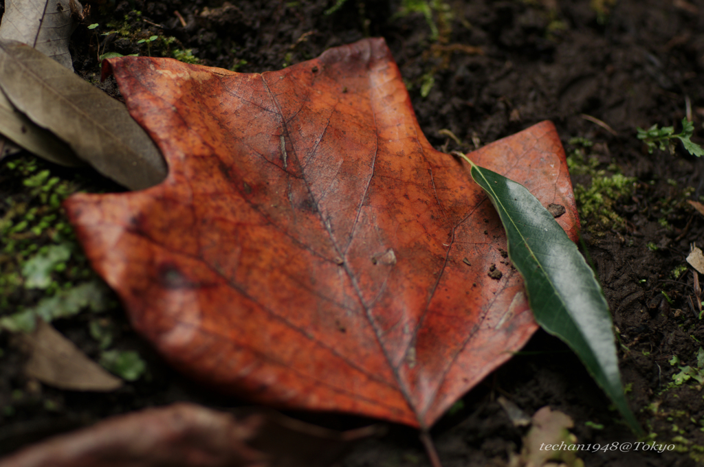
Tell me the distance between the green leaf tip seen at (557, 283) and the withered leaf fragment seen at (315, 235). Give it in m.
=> 0.063 m
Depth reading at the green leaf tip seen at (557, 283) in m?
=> About 0.125 m from the camera.
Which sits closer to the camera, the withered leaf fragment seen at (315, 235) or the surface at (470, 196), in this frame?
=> The closer one is the withered leaf fragment seen at (315, 235).
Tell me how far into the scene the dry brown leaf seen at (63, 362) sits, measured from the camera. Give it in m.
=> Depth: 0.106 m.
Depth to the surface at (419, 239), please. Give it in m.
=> That's 0.132 m.
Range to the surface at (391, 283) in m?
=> It's roughly 0.124 m from the lens.
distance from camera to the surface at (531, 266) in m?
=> It's 0.127 m away.
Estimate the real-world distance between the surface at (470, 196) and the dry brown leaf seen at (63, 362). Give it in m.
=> Approximately 0.113 m.
